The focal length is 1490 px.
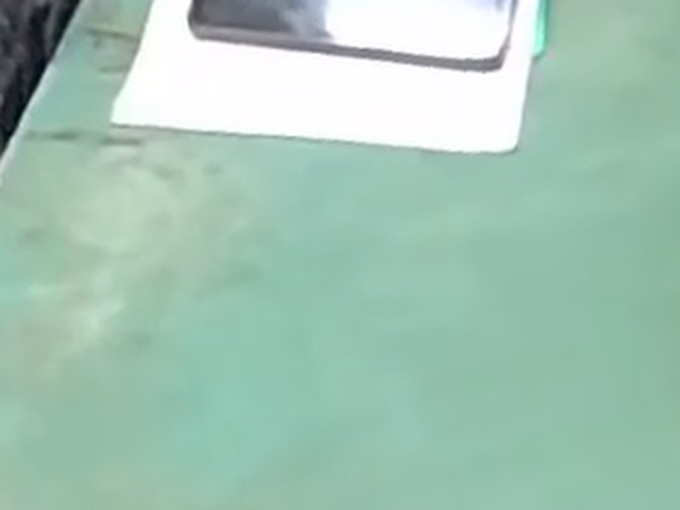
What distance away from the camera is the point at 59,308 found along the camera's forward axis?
2.164ft

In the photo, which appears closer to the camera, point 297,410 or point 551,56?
point 297,410

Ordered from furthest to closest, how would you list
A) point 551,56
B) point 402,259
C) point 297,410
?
point 551,56
point 402,259
point 297,410

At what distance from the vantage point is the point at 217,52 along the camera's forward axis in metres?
0.775

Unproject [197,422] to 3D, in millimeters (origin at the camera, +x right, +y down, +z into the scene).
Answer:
(-57, 68, 605)

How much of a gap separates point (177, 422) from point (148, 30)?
26.5 centimetres

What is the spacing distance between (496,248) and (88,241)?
186mm

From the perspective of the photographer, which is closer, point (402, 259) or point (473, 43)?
point (402, 259)

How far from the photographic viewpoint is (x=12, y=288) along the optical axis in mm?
673

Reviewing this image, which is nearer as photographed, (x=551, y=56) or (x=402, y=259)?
(x=402, y=259)

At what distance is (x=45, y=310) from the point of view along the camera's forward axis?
26.00 inches

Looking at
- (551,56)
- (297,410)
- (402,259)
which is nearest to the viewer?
(297,410)

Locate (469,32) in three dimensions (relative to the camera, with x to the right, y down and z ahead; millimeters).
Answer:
(66, -112, 760)

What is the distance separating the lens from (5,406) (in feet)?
2.045

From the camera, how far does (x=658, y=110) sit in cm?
73.2

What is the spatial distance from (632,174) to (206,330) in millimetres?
214

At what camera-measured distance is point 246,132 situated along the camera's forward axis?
746 millimetres

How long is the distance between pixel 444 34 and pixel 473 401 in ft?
0.765

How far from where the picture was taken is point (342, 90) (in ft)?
2.460

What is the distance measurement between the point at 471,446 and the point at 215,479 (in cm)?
10.1

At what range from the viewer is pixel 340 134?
2.415ft

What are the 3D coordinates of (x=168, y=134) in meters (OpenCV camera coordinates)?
(-0.084, -0.059, 0.751)

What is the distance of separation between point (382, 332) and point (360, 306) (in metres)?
0.018
